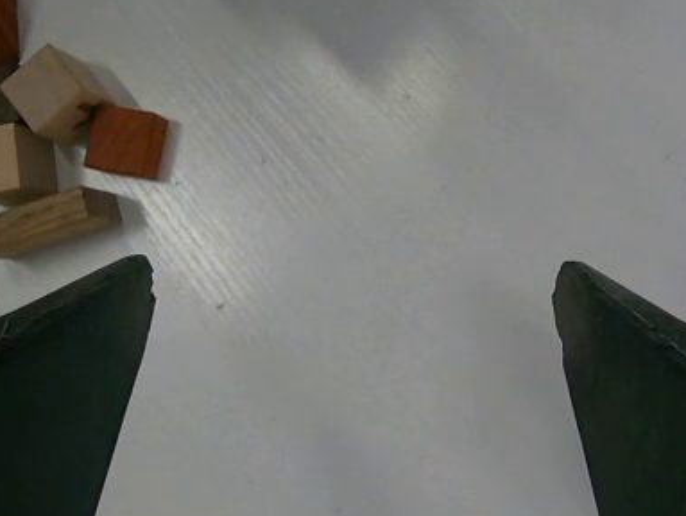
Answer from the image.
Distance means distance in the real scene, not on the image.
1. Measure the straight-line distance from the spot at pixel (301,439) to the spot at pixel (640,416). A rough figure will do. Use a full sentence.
The spot at pixel (640,416) lies at a distance from the spot at pixel (301,439) of about 23 centimetres.
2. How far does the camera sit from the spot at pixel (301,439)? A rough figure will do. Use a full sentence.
The spot at pixel (301,439) appears at a camera distance of 31 centimetres.
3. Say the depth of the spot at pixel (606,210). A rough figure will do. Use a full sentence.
The estimated depth of the spot at pixel (606,210) from the camera is 29 centimetres.
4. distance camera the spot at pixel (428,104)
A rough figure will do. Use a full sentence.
The spot at pixel (428,104) lies at roughly 31 centimetres from the camera.
